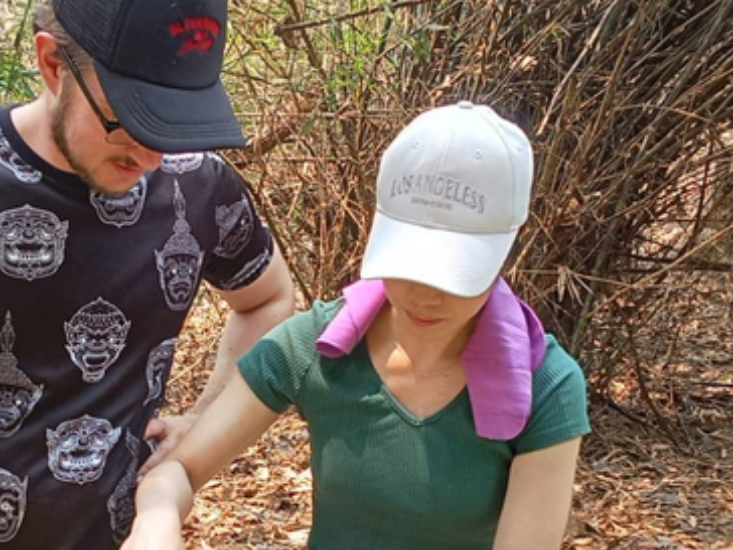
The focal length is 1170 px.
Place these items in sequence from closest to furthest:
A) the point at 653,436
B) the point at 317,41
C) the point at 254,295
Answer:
the point at 254,295, the point at 317,41, the point at 653,436

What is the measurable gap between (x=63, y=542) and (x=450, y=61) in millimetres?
2855

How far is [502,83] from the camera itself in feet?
13.6

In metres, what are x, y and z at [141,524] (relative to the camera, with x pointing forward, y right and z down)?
(1.48, -0.29, 0.32)

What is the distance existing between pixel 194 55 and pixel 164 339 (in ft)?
1.56

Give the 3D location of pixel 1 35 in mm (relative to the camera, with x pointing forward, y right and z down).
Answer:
(4702, -1497, -983)

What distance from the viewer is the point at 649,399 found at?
17.2 feet

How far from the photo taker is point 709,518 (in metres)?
4.52

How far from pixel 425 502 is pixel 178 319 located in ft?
1.60

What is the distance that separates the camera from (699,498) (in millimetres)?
4693

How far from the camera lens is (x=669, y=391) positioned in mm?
5658

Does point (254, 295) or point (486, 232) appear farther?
point (254, 295)

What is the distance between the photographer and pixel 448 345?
163cm

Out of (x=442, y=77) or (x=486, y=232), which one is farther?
(x=442, y=77)

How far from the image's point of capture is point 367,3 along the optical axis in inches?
164

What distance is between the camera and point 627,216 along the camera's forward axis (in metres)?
4.68

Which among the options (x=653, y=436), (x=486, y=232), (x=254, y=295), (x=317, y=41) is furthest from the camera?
(x=653, y=436)

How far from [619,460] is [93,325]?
3.72m

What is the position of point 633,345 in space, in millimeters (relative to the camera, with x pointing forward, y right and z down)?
(5111, 1137, 305)

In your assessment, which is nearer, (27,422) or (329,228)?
(27,422)

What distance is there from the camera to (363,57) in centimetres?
406

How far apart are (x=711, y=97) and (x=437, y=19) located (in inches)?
39.8

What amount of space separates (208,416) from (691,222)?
3.57 m
